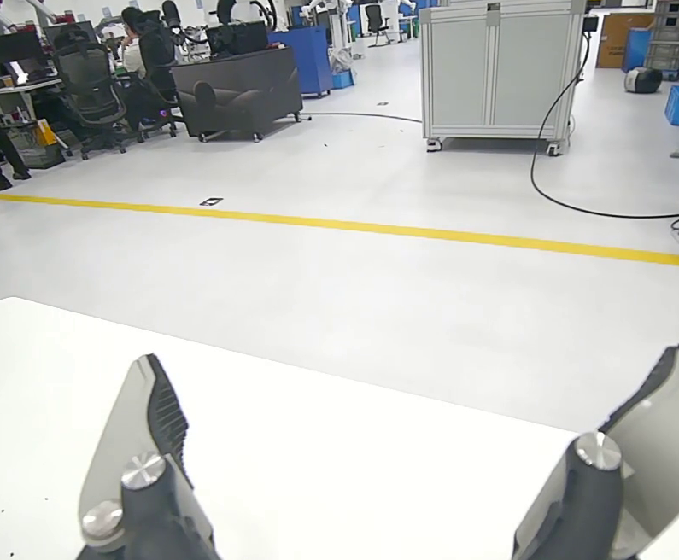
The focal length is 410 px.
[request] Determine the distance from point <61, 40> to point <502, 439>.
[1] 104 cm [2] 188 cm [3] 340 cm [4] 613 cm
[reply] [3]
[request] Relative to the camera, is point <61, 40> nearer than point <556, 433>?
[1] No [2] Yes
[reply] [1]
[request] Work out how far point <532, 195> is from the camera's viewpoint.
[1] 135 cm [2] 84 cm [3] 215 cm
[reply] [3]
